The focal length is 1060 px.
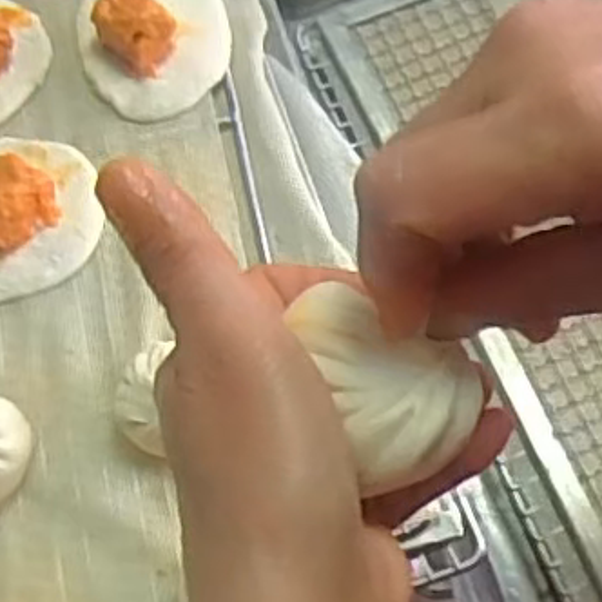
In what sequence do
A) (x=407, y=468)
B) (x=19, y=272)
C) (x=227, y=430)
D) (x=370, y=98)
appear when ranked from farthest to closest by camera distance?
(x=370, y=98), (x=19, y=272), (x=407, y=468), (x=227, y=430)

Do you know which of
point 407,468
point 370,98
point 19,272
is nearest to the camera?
point 407,468

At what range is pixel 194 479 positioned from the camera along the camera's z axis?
223 millimetres

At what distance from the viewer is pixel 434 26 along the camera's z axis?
62.8 cm

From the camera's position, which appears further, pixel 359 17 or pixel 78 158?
pixel 359 17

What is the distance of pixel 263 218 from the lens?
55.2cm

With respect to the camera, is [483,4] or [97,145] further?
[483,4]

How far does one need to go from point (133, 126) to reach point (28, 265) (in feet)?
0.32

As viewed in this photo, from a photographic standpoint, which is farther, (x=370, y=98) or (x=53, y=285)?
(x=370, y=98)

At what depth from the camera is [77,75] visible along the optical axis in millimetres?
588

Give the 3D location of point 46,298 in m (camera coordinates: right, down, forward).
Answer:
(-0.132, -0.001, 0.553)

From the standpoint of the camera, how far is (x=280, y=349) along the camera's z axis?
23.6 cm

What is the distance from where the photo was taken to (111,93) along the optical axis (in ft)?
1.90

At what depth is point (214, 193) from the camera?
0.55 meters

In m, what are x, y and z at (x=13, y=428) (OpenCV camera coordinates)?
(-0.131, 0.058, 0.483)

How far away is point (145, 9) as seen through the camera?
562 mm

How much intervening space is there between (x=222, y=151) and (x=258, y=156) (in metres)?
0.02

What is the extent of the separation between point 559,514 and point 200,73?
0.976 ft

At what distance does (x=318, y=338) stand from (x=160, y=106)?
1.149ft

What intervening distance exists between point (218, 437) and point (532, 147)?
0.288 feet

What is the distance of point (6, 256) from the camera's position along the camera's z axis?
1.751 ft

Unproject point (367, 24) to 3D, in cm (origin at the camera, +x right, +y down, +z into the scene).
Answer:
(3.8, -15.8, 62.2)

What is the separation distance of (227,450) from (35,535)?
0.29 metres
